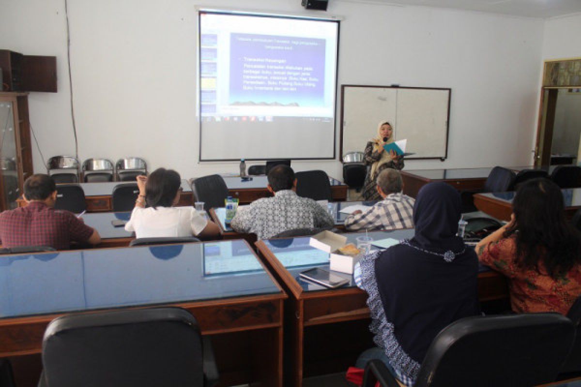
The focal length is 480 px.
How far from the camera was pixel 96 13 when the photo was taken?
6.07 metres

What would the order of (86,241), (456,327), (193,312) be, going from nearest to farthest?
(456,327) < (193,312) < (86,241)

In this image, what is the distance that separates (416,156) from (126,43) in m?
4.72

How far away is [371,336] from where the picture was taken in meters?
2.73

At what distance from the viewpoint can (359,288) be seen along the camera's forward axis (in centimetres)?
202

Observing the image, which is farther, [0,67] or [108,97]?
[108,97]

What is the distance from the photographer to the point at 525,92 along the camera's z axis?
27.6 feet

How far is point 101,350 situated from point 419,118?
713 cm

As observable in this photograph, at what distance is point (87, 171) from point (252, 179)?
8.21 ft

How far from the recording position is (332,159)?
291 inches

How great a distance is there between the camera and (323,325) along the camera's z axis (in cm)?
263

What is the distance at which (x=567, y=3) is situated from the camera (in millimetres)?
7070

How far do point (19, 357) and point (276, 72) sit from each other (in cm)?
550

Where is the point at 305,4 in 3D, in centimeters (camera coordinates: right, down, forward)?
(21, -266, 671)

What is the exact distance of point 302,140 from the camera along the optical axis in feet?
23.7

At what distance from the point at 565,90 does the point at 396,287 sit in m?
9.09

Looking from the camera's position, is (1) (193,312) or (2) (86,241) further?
(2) (86,241)

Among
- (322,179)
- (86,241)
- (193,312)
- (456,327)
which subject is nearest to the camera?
(456,327)

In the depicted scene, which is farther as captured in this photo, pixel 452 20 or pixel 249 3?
pixel 452 20

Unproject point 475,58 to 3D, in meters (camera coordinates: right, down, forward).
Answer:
(3.09, -2.26, 7.96)

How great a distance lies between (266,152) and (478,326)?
5.91 metres

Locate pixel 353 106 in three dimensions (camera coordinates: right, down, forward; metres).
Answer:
(0.97, -1.34, 7.32)

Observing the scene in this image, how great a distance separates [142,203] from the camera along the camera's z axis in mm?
3164
